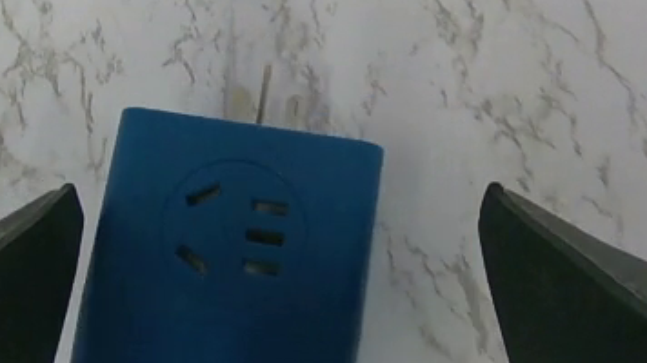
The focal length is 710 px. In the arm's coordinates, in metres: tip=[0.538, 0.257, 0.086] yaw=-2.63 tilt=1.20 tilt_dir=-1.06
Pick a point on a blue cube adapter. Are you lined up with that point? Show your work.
Blue cube adapter: pixel (228, 262)
Spot straight below the gripper: (278, 211)
Error right in the picture: about -0.011 m
Error up in the picture: about -0.011 m
Picture right, in the arm's axes = (cos(yaw), sin(yaw)) = (cos(-2.63), sin(-2.63)) = (-0.872, -0.490)
Picture up, in the arm's axes = (-sin(yaw), cos(yaw)) = (0.490, -0.872)
Move = error right * picture right + error up * picture up = -0.011 * (-0.872, -0.490) + (-0.011) * (0.490, -0.872) = (0.004, 0.015) m
Goal = tip + move = (0.538, 0.257) + (0.004, 0.015) = (0.542, 0.272) m
Length of the move = sqrt(0.004^2 + 0.015^2) = 0.016 m
Lined up (within 0.02 m)? 0.016 < 0.02, so yes
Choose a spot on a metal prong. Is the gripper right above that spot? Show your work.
Metal prong: pixel (262, 97)
Spot straight below the gripper: (278, 211)
Error right in the picture: about -0.006 m
Error up in the picture: about 0.047 m
Picture right, in the arm's axes = (cos(yaw), sin(yaw)) = (cos(-2.63), sin(-2.63)) = (-0.872, -0.490)
Picture up, in the arm's axes = (-sin(yaw), cos(yaw)) = (0.490, -0.872)
Move = error right * picture right + error up * picture up = -0.006 * (-0.872, -0.490) + 0.047 * (0.490, -0.872) = (0.028, -0.038) m
Goal = tip + move = (0.538, 0.257) + (0.028, -0.038) = (0.566, 0.219) m
Length of the move = sqrt(0.028^2 + (-0.038)^2) = 0.047 m
Lined up (within 0.02 m)? 0.047 >= 0.02, so no
